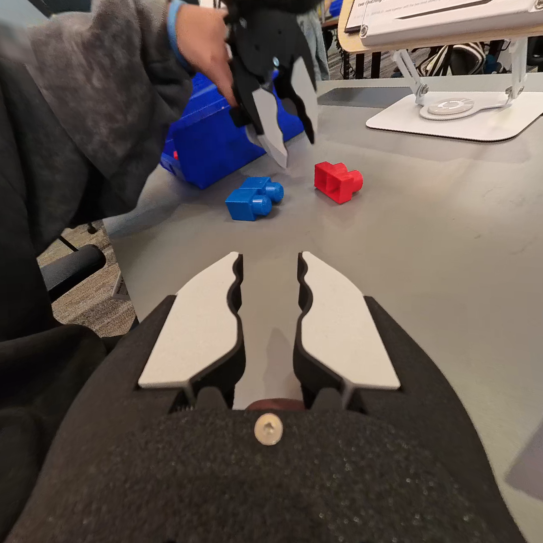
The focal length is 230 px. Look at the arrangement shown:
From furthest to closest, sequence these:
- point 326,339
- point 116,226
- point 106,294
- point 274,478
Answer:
point 106,294
point 116,226
point 326,339
point 274,478

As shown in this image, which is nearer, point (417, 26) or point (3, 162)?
point (3, 162)

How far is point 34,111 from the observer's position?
269 millimetres

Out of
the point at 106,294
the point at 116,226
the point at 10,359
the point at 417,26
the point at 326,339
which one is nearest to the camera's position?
the point at 326,339

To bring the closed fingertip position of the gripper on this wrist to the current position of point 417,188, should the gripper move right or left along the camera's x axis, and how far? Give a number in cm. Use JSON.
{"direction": "right", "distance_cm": 18.2}

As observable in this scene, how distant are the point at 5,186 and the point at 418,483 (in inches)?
15.20

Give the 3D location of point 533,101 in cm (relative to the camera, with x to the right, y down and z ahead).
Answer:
(39.1, -25.4, 34.0)

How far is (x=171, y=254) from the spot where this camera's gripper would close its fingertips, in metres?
0.223

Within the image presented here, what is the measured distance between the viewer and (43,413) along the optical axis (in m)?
0.213

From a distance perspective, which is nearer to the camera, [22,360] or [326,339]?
[326,339]

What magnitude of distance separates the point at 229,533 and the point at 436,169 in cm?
38.6

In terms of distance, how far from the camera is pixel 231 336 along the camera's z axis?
7.5 centimetres

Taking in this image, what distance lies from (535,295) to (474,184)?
0.508ft

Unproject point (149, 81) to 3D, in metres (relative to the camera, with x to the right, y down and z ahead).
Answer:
(-0.153, -0.238, 0.285)

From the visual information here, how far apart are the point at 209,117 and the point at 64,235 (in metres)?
2.628

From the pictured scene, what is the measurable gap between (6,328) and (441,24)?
0.570m

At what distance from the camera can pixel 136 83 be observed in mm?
277

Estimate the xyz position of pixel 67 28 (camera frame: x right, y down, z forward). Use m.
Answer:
(-0.226, -0.270, 0.253)

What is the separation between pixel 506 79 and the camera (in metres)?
0.420

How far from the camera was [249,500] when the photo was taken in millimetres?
40

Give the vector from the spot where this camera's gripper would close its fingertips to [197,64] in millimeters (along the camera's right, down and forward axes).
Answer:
(-85, -230, 120)

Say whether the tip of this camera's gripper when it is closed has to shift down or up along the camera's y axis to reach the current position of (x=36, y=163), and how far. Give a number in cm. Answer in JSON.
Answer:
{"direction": "up", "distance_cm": 12.1}

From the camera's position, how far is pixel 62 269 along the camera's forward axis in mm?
378

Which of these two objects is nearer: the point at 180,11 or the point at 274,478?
the point at 274,478

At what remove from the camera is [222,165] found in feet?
1.356

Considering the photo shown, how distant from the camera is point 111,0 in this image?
23.7cm

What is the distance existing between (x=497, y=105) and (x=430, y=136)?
0.345 ft
